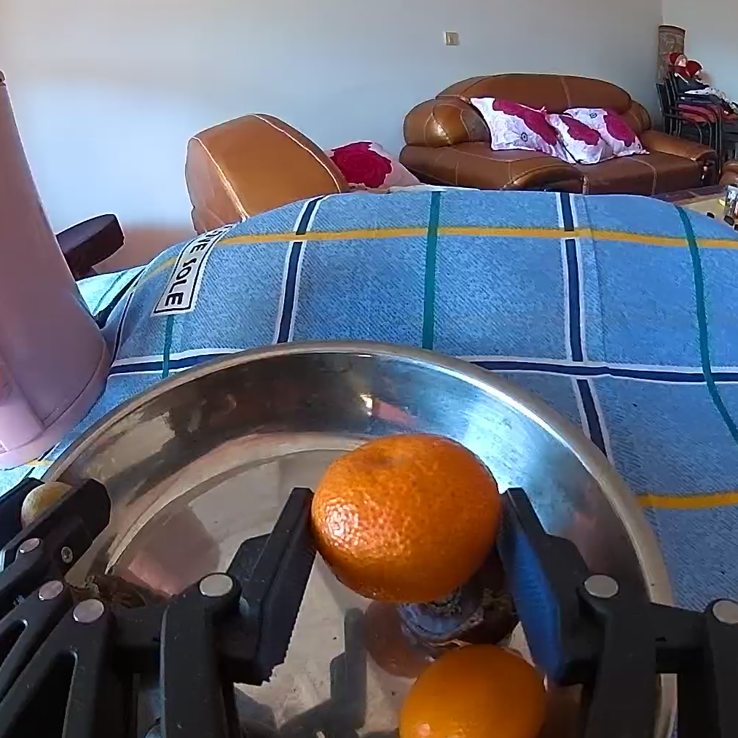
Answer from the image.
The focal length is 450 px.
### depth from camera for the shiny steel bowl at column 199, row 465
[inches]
About 7.2 in

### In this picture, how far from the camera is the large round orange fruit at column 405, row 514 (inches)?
About 3.6 in

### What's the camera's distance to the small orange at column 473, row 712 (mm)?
About 85 mm

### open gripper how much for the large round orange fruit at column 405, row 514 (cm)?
About 4.3 cm

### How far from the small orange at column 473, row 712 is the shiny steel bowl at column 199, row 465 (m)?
About 0.153 m

